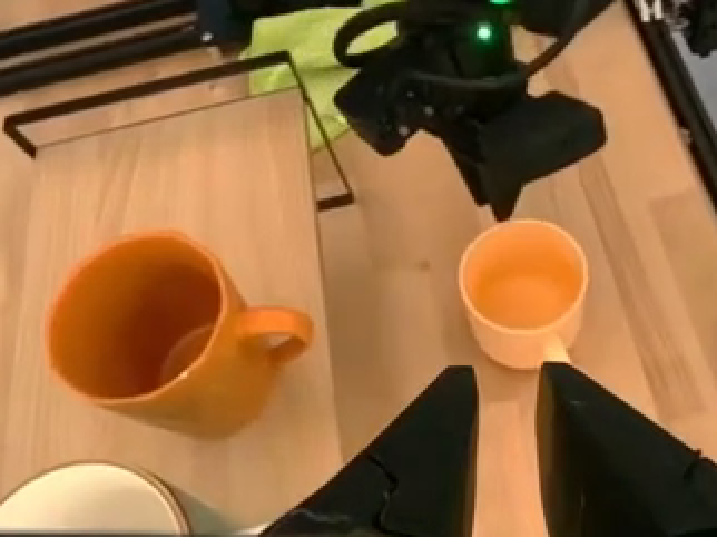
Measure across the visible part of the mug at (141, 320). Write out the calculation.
Physical span ≈ 11.7 cm
Endpoints: (72, 275), (266, 402)
Span in the image = √((266 − 72)² + (402 − 275)²) = 232 px
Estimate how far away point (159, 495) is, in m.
0.272
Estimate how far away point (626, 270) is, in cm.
57.4
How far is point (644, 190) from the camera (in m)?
0.606
